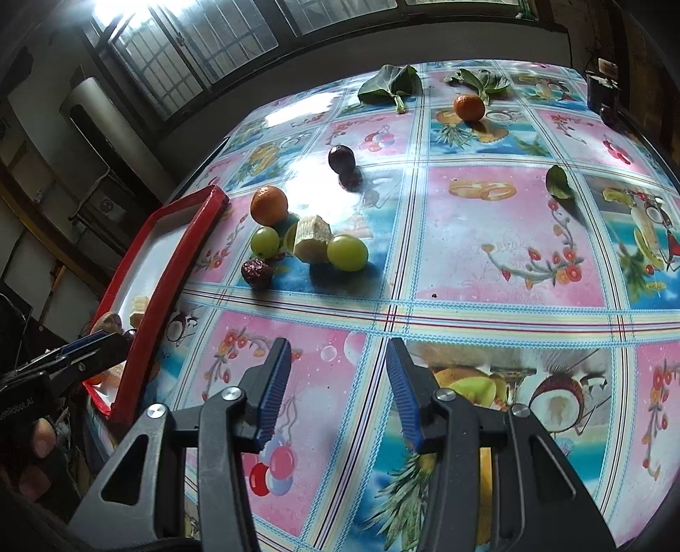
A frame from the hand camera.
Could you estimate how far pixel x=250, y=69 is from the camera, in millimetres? 1073 millimetres
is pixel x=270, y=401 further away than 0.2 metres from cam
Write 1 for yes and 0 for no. 0
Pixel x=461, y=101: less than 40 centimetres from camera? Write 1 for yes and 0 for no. 1
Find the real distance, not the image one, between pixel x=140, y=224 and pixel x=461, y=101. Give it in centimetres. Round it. 189 centimetres
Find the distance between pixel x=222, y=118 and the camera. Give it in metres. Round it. 1.26 metres
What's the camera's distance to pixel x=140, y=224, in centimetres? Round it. 138 centimetres
